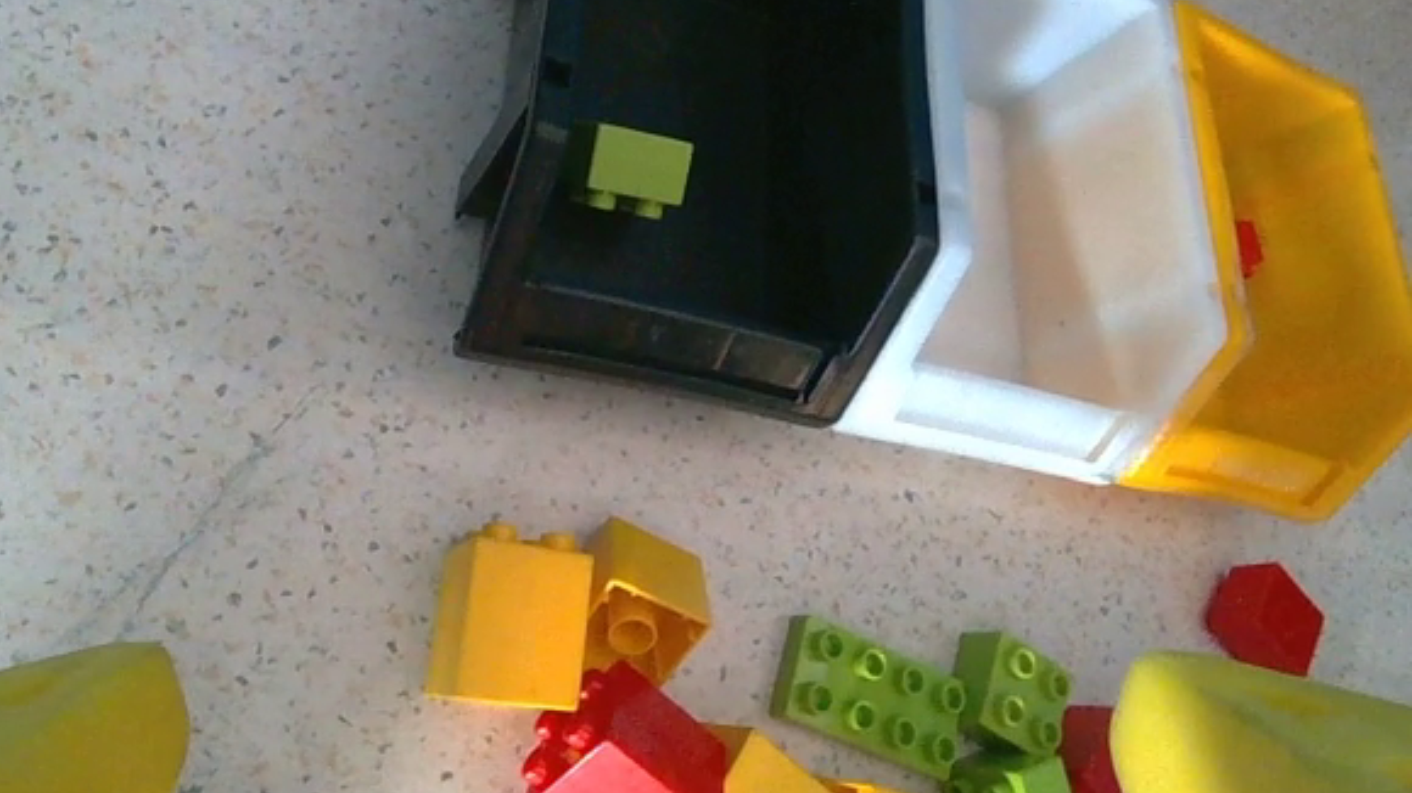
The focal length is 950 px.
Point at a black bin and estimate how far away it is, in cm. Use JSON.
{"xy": [658, 358], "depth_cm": 26.8}
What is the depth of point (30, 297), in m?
0.235
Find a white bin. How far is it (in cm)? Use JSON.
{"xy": [1048, 232], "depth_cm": 37.7}
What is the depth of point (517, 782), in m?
0.250
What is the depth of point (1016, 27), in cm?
36.5
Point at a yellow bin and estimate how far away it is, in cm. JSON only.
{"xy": [1291, 327], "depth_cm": 40.2}
